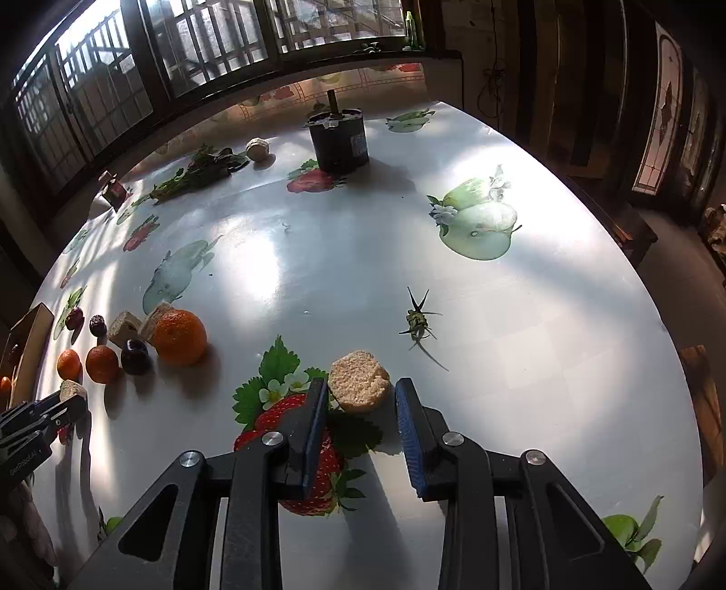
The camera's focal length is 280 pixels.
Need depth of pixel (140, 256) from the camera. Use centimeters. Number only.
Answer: 25.2
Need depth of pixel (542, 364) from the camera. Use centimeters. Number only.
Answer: 11.6
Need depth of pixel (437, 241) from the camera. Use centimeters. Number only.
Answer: 18.2
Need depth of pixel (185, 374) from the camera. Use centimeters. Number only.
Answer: 15.0
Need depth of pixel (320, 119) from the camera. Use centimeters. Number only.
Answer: 24.8
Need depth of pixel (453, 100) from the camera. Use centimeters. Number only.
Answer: 91.5
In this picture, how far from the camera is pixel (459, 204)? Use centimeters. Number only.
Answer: 19.9
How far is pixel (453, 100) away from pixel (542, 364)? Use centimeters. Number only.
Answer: 129.9
